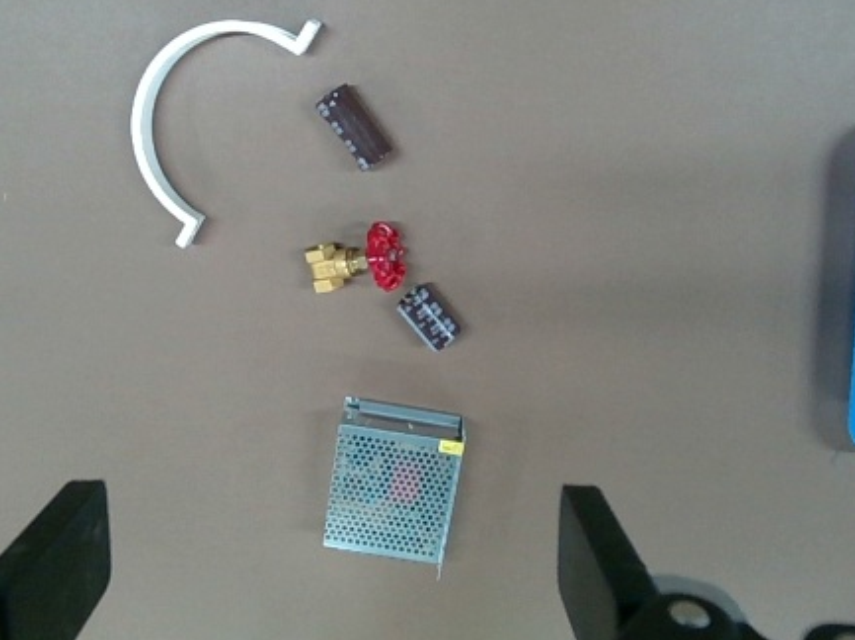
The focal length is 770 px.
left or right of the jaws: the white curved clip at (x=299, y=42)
left
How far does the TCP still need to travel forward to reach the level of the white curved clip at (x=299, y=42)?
16.1 in
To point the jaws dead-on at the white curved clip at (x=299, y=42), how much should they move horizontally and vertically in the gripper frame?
2.0 in to the left, 6.6 in up
